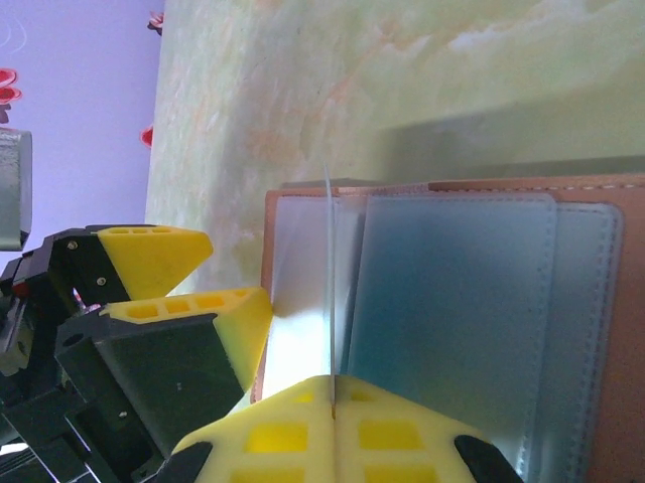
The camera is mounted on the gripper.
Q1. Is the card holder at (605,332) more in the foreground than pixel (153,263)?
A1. yes

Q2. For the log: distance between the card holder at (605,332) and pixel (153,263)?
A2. around 22.8 cm

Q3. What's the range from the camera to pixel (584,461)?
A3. around 7.2 cm

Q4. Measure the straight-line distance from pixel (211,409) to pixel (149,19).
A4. around 65.3 cm

